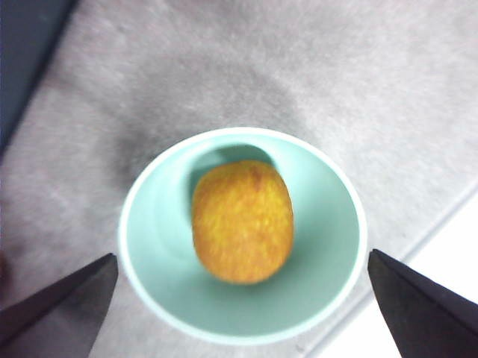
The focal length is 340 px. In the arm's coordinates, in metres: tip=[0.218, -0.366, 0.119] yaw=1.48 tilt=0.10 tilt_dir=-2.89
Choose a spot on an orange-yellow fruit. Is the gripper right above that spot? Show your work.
Orange-yellow fruit: pixel (243, 221)
Going straight down, the gripper lands at: (250, 209)
Gap right in the image: about -0.003 m
Gap up in the image: about -0.006 m
Image right, in the arm's axes = (cos(yaw), sin(yaw)) = (cos(1.48), sin(1.48)) = (0.091, 0.996)
Image up, in the arm's axes = (-sin(yaw), cos(yaw)) = (-0.996, 0.091)
Move = gap right * image right + gap up * image up = -0.003 * (0.091, 0.996) + (-0.006) * (-0.996, 0.091) = (0.006, -0.004) m
Goal = tip + move = (0.218, -0.366) + (0.006, -0.004) = (0.224, -0.370) m
Length of the move = sqrt(0.006^2 + (-0.004)^2) = 0.007 m
Lined up (within 0.02 m)? 0.007 < 0.02, so yes
